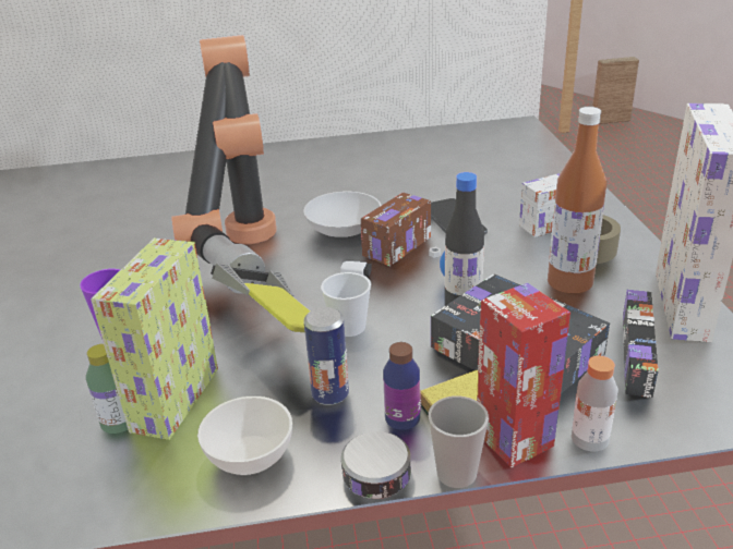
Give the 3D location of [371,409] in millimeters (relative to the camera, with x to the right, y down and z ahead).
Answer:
(7, 185, 1040)

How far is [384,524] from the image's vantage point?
1.745 metres

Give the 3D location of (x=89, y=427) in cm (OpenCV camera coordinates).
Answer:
(-37.8, 20.9, 103.2)

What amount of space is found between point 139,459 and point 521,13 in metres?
1.371

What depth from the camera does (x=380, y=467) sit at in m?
0.901

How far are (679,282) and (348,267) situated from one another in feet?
1.752

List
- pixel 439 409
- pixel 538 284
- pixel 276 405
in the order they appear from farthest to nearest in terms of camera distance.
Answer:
1. pixel 538 284
2. pixel 276 405
3. pixel 439 409

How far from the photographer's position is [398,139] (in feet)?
6.087

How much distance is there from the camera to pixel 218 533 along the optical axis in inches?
34.75

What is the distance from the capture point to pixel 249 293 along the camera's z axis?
3.629ft

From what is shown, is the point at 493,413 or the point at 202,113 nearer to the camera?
the point at 493,413

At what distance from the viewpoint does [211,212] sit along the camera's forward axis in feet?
4.291

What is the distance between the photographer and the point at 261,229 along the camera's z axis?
4.701 feet

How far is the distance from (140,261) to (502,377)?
1.568 ft

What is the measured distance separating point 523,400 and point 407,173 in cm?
88.8

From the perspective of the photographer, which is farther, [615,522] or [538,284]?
[615,522]

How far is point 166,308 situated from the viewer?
0.959m
